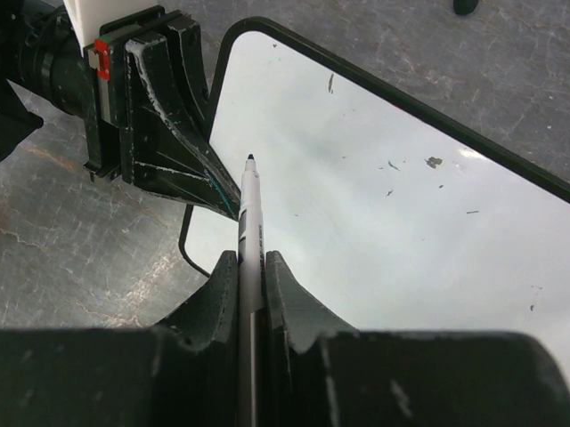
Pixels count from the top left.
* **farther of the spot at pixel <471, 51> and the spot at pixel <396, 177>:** The spot at pixel <471, 51>.
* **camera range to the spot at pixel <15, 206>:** 354 mm.
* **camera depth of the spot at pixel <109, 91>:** 196 mm.
